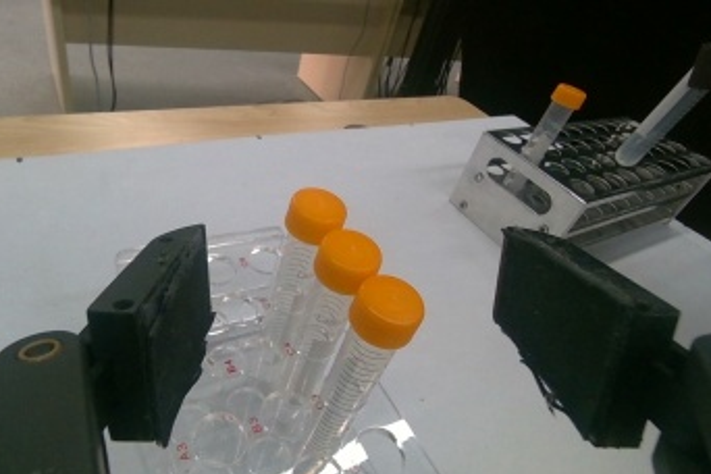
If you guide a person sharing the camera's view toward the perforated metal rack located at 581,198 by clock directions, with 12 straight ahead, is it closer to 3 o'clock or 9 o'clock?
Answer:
3 o'clock
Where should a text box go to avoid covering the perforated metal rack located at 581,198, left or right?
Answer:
left
